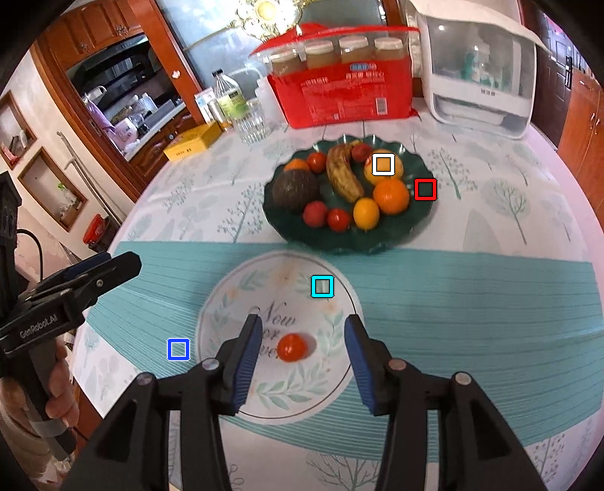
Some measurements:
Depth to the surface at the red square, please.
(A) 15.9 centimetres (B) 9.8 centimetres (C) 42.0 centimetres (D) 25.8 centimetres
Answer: (D) 25.8 centimetres
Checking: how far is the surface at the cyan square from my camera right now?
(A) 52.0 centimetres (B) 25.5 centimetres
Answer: (B) 25.5 centimetres
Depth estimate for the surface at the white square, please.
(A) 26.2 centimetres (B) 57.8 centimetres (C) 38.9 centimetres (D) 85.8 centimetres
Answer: (A) 26.2 centimetres
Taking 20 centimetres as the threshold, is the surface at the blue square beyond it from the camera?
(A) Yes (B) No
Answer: (A) Yes
